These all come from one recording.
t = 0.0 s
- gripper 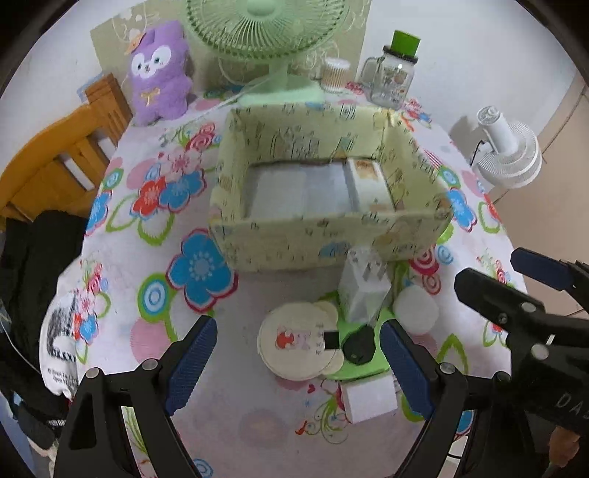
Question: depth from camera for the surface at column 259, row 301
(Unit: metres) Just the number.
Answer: 0.219

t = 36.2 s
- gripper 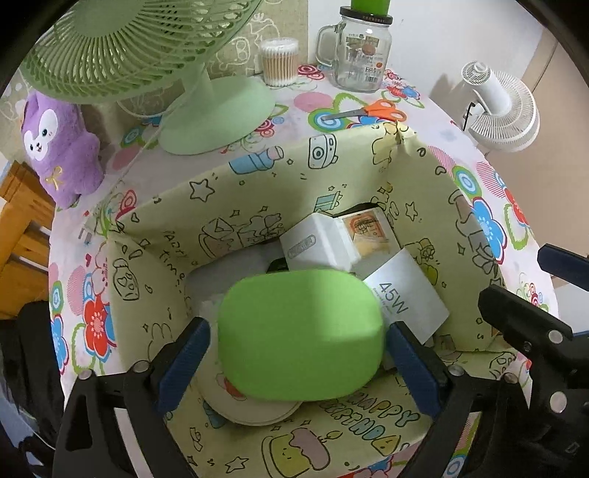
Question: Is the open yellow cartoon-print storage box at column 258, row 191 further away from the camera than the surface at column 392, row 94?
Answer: no

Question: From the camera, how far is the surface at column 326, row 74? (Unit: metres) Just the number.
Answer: 0.290

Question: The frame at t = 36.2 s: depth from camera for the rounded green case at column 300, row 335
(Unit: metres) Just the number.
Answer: 0.103

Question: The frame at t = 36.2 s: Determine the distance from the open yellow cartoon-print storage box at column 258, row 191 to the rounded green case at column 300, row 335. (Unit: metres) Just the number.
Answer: 0.079

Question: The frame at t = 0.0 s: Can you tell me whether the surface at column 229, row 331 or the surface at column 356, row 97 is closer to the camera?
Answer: surface at column 229, row 331

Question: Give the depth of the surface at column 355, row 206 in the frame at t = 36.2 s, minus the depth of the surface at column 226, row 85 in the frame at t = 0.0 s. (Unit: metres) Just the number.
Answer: -0.213

